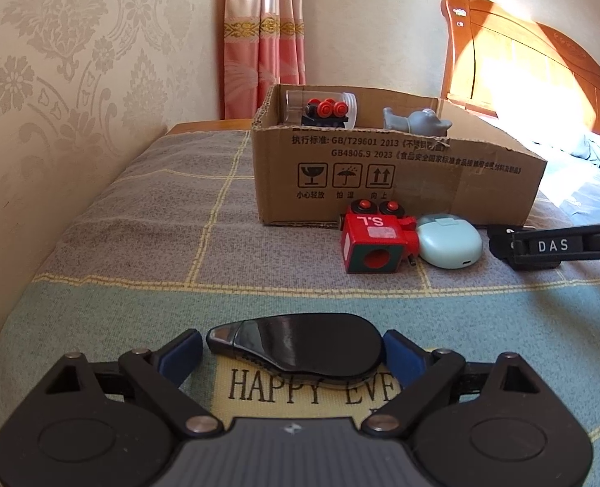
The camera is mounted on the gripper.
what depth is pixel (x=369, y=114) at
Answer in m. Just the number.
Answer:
0.415
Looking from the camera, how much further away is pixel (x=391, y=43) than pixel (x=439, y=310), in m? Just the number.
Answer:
1.021
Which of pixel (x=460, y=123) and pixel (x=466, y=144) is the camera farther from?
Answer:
pixel (x=460, y=123)
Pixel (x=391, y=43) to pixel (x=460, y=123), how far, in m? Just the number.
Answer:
1.175
